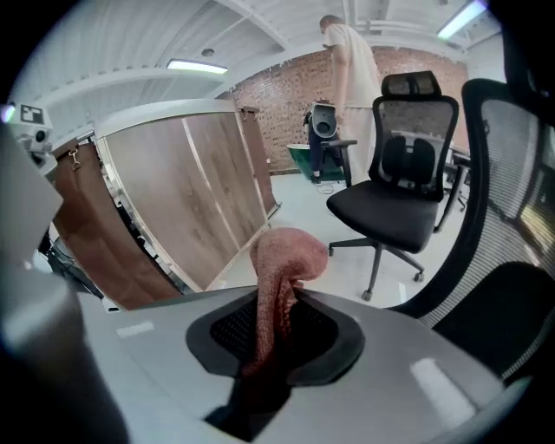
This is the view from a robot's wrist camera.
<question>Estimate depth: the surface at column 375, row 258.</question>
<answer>65.0 cm</answer>
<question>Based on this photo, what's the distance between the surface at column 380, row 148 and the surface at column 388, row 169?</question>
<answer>14.0 cm</answer>
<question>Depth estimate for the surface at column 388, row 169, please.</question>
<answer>64.6 cm</answer>
